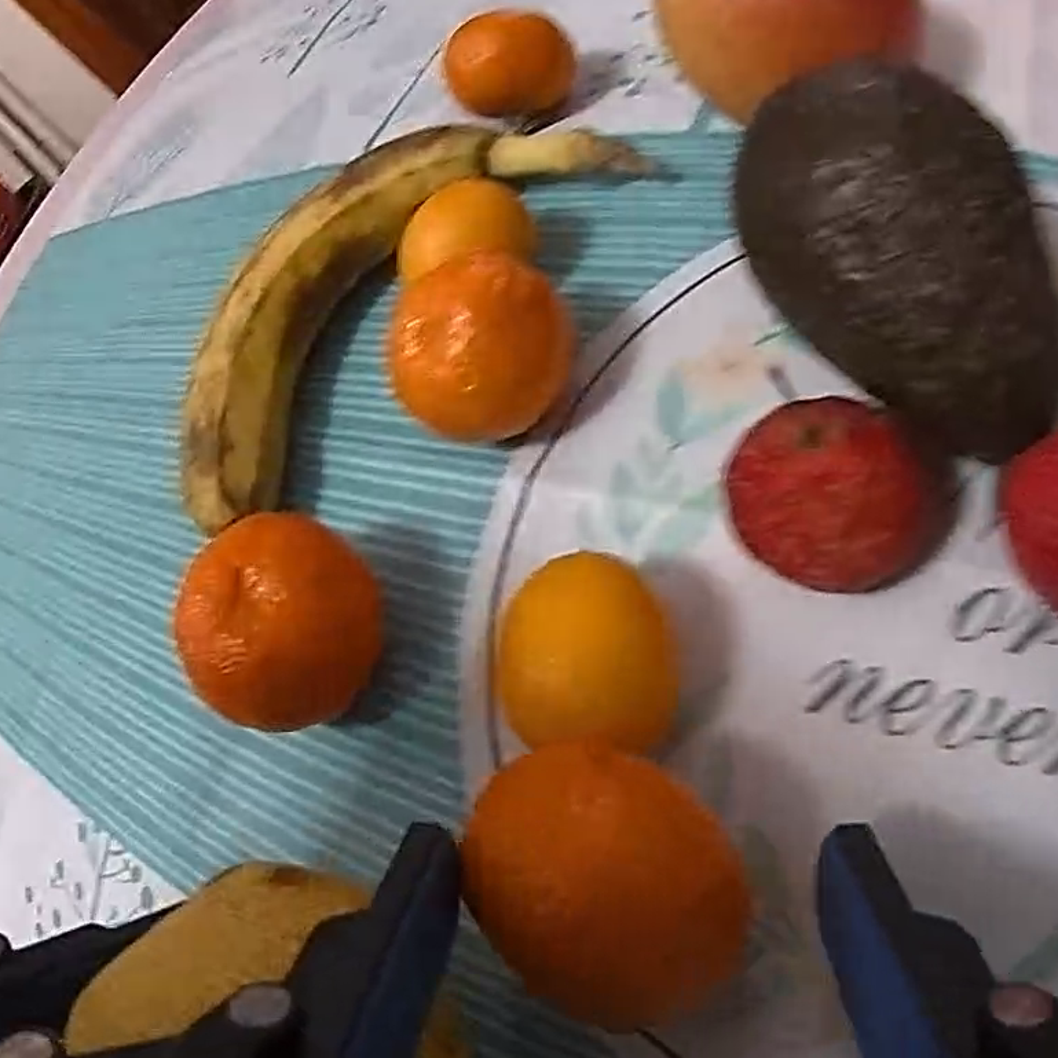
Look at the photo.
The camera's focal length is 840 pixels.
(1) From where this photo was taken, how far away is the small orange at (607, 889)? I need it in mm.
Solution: 104 millimeters.
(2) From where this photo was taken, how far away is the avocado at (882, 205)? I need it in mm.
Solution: 119 millimeters.
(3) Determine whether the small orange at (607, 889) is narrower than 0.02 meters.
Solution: No.
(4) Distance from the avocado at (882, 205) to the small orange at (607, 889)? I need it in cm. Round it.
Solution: 11 centimeters.
